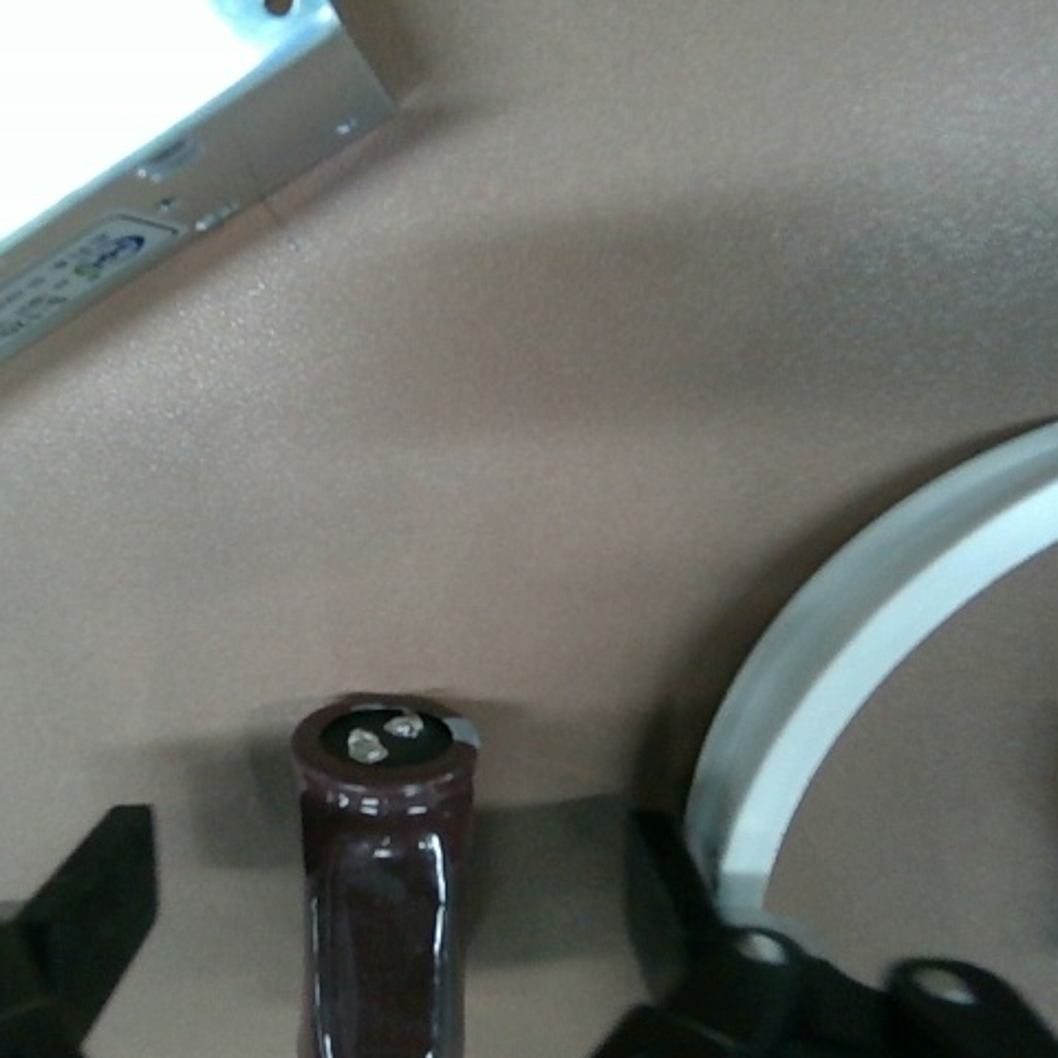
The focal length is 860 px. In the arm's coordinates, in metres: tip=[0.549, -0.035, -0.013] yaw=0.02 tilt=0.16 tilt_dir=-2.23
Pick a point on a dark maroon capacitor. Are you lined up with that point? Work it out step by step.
Dark maroon capacitor: pixel (384, 882)
Going straight down, the gripper lands at: (389, 861)
Gap right in the image ≈ 0.005 m
Gap up in the image ≈ 0.017 m (as if seen from straight overhead; perspective puts the point's pixel below the landing spot)
Image right, in the arm's axes = (cos(yaw), sin(yaw)) = (cos(0.02), sin(0.02)) = (1.000, 0.020)
Image up, in the arm's axes = (-sin(yaw), cos(yaw)) = (-0.020, 1.000)
Move = gap right * image right + gap up * image up = 0.005 * (1.000, 0.020) + 0.017 * (-0.020, 1.000) = (0.005, 0.017) m
New position = tip + move = (0.549, -0.035) + (0.005, 0.017) = (0.554, -0.018) m
Distance to move = sqrt(0.005^2 + 0.017^2) = 0.018 m
Lined up (within 0.02 m)? 0.018 < 0.02, so yes
